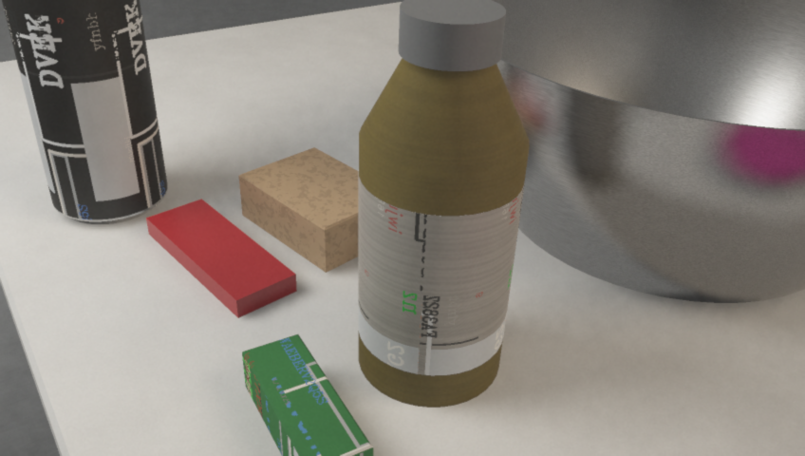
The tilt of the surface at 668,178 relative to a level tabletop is 82 degrees.
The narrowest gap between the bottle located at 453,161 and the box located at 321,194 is 3.9 centimetres.
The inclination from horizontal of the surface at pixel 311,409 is 0 degrees.
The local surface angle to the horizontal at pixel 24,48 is 90 degrees.
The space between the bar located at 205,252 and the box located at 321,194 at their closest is 1.3 centimetres.
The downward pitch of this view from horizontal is 32 degrees.
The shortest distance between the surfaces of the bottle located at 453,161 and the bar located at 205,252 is 3.9 centimetres.
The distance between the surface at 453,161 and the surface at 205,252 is 14.8 centimetres.
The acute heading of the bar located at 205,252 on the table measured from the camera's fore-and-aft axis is 43 degrees.
